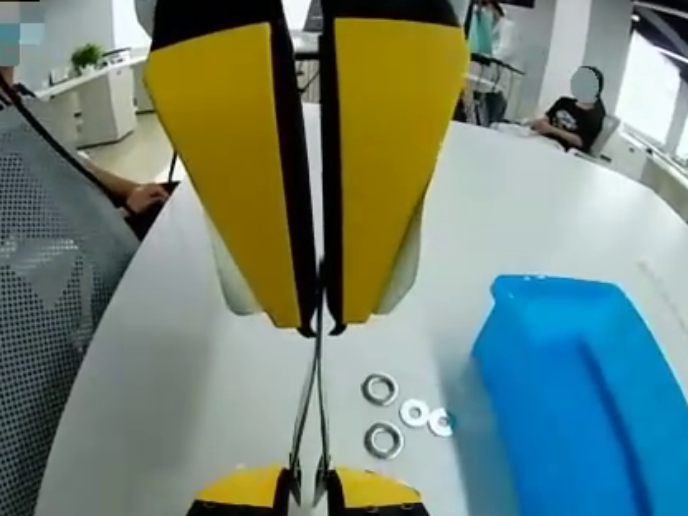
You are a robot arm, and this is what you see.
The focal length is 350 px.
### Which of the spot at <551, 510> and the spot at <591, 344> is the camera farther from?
The spot at <591, 344>

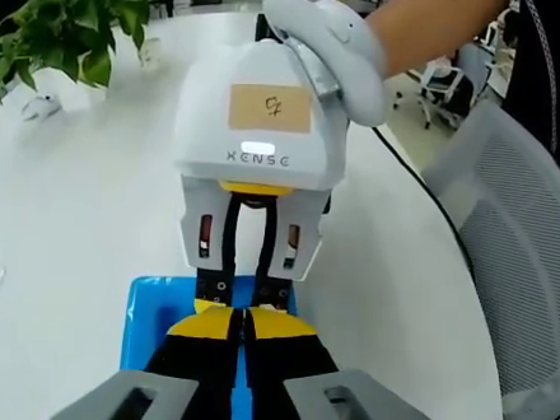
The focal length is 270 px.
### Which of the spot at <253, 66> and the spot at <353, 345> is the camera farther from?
The spot at <353, 345>

